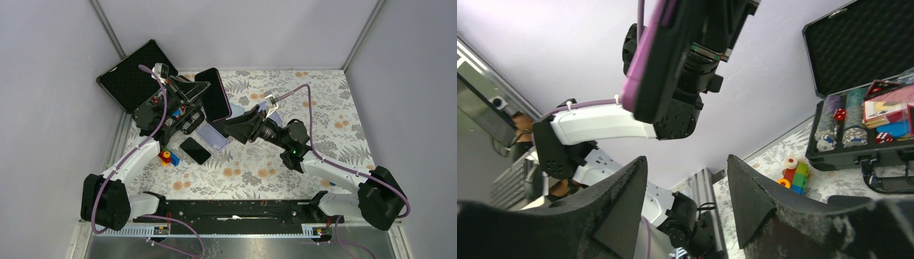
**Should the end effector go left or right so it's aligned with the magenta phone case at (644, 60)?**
Left.

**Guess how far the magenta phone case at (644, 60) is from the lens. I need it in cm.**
~10.4 cm.

